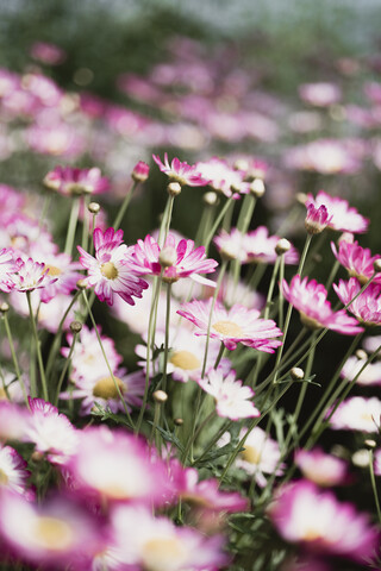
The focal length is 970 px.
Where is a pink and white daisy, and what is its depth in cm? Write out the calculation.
Location: (233, 325)
Edge pixels: (181, 308), (281, 342)
Size in pixels = √((281 − 181)² + (342 − 308)²) = 106 px
Real size ≈ 5.3 cm
Distance = focal length × real size / size in pixels = 970 × 5.3 / 106 = 48.5 cm
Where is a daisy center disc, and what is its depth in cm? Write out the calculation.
Location: (52, 533)
Edge pixels: (35, 526), (72, 541)
Size in pixels = √((72 − 35)² + (541 − 526)²) = 40 px
Real size ≈ 1.5 cm
Distance = focal length × real size / size in pixels = 970 × 1.5 / 40 = 36.4 cm
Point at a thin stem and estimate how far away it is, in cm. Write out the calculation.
Location: (37, 349)
Edge pixels: (27, 292), (47, 400)
Size in pixels = √((47 − 27)² + (400 − 292)²) = 110 px
Real size ≈ 5.5 cm
Distance = focal length × real size / size in pixels = 970 × 5.5 / 110 = 48.5 cm
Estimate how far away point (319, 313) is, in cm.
43.8
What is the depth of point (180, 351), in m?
0.564
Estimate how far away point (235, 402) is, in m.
0.456
